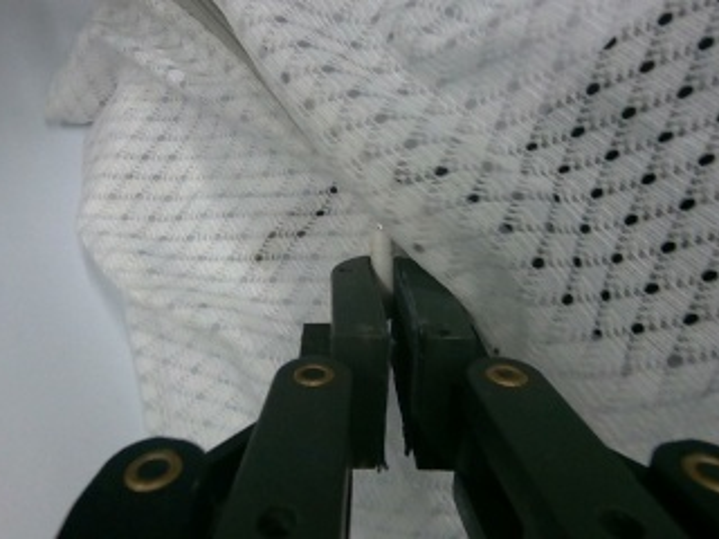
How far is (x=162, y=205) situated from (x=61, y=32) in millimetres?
89

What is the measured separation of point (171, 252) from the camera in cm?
13.8

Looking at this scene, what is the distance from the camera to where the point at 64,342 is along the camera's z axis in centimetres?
13.2

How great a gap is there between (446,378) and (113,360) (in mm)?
98

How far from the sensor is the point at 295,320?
0.12m

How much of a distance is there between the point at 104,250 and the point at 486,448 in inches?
4.81

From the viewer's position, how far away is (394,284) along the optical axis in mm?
97

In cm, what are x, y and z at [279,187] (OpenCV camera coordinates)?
(-2.3, -2.3, 13.9)

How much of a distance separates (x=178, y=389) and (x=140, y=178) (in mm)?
65

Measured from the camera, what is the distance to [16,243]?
0.14m

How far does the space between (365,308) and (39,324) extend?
0.351 ft

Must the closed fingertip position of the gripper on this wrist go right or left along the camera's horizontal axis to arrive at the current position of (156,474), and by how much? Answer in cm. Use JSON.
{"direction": "left", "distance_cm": 2.7}

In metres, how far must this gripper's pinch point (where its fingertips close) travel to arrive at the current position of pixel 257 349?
0.04

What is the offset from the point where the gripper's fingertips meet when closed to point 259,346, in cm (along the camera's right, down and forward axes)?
(-3.0, 1.3, 1.0)

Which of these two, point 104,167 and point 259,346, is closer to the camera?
point 259,346

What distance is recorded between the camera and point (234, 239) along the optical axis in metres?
0.14

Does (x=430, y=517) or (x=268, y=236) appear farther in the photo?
(x=268, y=236)

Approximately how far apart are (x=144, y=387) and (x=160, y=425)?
11mm

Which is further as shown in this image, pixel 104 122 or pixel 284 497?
pixel 104 122

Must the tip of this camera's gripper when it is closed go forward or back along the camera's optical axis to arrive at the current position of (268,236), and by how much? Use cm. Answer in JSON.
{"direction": "forward", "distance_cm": 2.4}

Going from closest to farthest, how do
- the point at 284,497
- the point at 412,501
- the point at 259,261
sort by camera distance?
the point at 284,497, the point at 412,501, the point at 259,261

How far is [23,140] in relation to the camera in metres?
0.16

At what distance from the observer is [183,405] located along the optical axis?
124 mm

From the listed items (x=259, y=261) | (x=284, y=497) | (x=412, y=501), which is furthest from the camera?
(x=259, y=261)

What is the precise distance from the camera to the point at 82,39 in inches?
6.37

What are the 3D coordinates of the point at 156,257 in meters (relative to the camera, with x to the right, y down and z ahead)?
(-0.058, -0.004, 0.138)

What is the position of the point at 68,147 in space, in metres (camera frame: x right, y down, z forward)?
(-0.094, -0.040, 0.154)
